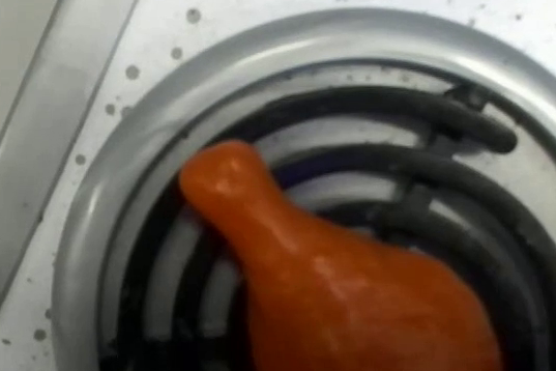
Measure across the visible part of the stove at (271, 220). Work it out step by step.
True size: about 9.9 cm
Edges: (106, 145), (550, 347)
Apparent size = sqrt((550 - 106)^2 + (347 - 145)^2) = 488 px
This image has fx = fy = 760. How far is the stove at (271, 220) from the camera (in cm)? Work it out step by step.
Distance from the camera = focal length * true size / apparent size = 760 * 9.9 / 488 = 15.4 cm
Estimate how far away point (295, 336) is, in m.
0.125
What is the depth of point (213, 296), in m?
0.151
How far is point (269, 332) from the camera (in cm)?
12.8
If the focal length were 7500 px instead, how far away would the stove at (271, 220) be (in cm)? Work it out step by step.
Distance from the camera = focal length * true size / apparent size = 7500 * 9.9 / 488 = 152.2 cm
